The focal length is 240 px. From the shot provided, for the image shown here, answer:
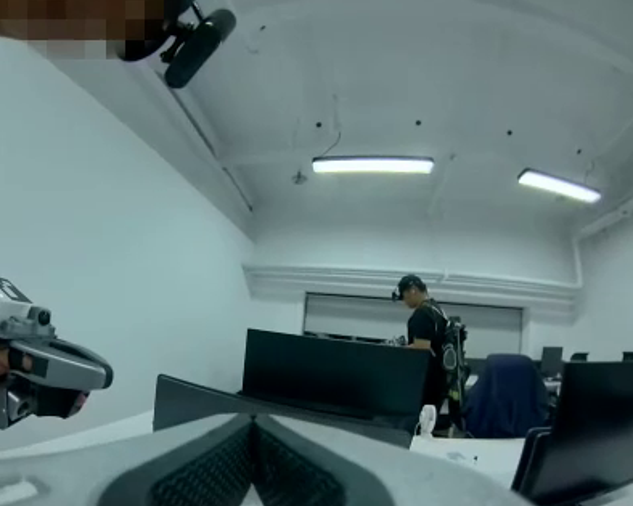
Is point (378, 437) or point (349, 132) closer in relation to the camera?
point (378, 437)

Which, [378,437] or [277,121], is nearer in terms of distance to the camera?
[378,437]

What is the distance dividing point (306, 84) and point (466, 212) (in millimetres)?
3078

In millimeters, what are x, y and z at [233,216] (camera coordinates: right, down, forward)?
(-1226, -586, 3539)

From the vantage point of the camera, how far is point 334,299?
3.976m

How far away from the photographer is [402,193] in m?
3.861

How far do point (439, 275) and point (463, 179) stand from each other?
1384 millimetres

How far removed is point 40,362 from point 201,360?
2.578 m

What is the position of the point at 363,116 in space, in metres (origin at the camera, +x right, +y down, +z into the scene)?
(0.565, -1.511, 2.646)

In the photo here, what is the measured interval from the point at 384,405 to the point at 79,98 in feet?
7.542

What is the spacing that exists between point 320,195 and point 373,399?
3.629m

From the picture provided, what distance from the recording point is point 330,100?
245.3 cm

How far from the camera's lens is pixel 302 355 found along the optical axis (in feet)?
2.536

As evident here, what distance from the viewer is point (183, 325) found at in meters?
2.029

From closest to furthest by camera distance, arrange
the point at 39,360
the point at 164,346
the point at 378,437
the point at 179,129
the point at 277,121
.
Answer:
the point at 39,360 < the point at 378,437 < the point at 164,346 < the point at 179,129 < the point at 277,121

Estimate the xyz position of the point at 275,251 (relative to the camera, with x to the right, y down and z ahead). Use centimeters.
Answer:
(-66.3, -3.4, 396.6)

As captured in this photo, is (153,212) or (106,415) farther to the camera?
(153,212)

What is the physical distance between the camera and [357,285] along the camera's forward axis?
3.781 metres

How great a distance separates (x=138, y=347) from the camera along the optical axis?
143.4cm

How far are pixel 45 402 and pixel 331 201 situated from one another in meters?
4.195

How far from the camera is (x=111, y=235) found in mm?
1287

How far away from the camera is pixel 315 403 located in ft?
2.435

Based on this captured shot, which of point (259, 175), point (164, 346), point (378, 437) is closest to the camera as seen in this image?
point (378, 437)
